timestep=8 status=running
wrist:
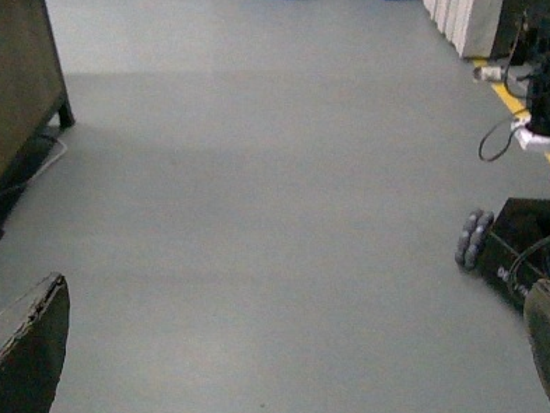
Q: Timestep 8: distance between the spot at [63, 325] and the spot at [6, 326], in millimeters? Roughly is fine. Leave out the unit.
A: 16
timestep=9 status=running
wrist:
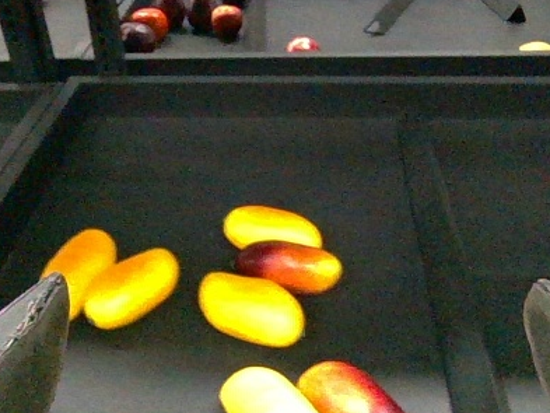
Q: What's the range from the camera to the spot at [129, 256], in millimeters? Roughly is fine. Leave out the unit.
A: 705
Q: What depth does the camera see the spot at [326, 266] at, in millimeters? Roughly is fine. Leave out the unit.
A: 636
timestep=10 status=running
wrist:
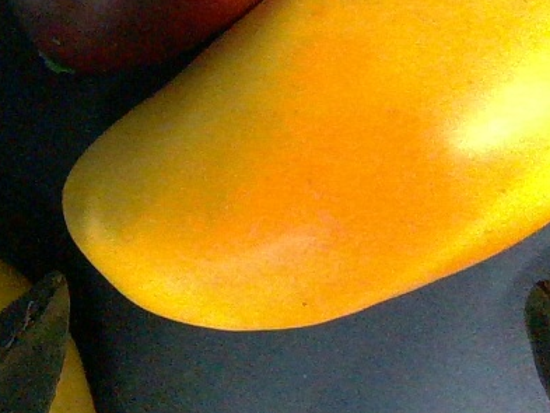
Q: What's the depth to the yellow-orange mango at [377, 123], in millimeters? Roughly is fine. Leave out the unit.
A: 86
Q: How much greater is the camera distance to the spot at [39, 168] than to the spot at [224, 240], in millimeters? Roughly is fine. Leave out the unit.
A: 57
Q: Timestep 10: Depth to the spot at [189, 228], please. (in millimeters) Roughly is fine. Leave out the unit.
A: 99
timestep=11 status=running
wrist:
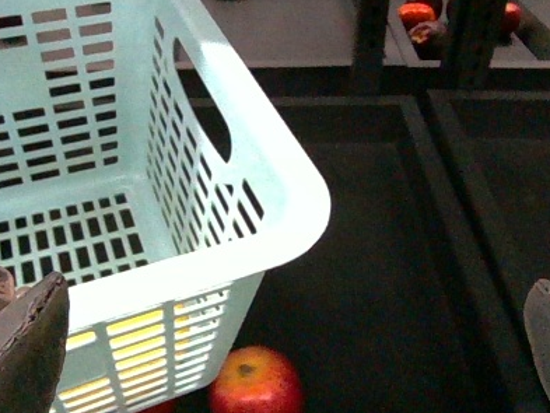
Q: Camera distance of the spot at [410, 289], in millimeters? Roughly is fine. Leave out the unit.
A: 607
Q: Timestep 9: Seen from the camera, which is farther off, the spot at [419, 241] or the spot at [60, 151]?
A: spot at [60, 151]
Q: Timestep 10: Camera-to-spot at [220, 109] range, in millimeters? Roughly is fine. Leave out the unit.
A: 96
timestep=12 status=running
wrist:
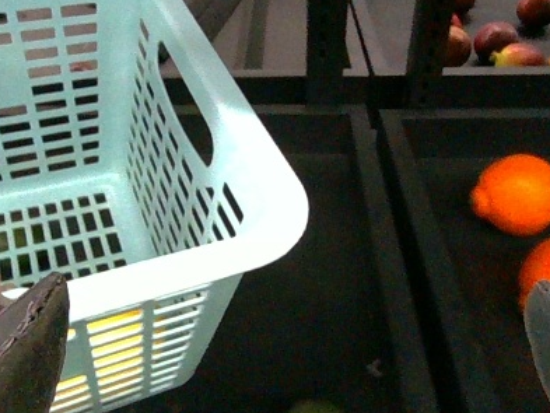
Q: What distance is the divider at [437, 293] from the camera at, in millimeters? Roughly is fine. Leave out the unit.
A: 492
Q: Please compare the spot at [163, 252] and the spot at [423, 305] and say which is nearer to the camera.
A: spot at [163, 252]
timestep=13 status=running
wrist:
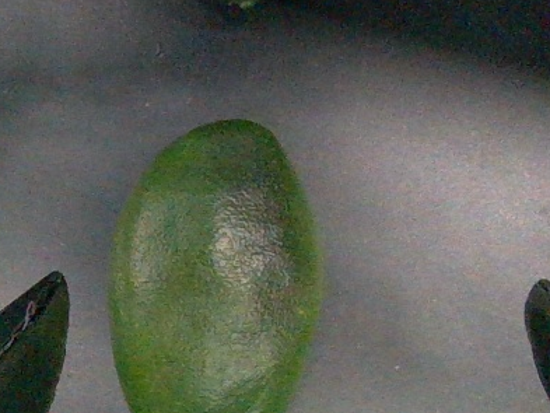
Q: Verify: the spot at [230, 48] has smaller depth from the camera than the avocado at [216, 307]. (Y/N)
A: N
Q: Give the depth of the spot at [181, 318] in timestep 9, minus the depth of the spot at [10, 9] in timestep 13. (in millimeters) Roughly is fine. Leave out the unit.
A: 432
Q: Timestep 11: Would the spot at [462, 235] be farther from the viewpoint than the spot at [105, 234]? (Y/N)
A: Y
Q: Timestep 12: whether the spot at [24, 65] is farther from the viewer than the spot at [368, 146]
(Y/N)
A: N
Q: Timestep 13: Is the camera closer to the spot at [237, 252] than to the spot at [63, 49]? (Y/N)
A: Y
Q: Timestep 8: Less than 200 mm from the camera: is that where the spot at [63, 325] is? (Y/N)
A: Y
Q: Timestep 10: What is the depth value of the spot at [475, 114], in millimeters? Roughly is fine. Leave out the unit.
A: 84
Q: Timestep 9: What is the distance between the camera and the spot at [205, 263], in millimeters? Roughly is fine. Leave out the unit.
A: 695
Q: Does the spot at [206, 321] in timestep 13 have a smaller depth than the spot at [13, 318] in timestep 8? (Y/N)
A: N
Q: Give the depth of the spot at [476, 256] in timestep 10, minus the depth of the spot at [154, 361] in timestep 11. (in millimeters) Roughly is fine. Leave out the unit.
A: -199
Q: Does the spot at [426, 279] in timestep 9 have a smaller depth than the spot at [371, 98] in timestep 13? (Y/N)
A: N
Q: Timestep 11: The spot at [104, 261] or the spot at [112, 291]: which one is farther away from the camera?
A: spot at [104, 261]
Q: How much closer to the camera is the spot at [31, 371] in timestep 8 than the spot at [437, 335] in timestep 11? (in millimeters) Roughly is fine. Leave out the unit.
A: 485
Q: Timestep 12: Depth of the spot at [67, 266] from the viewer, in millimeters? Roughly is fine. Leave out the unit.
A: 425
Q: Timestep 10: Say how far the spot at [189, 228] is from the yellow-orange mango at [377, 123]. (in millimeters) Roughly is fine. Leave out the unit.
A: 37
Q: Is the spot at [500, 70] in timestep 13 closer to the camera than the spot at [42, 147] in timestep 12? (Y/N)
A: Y
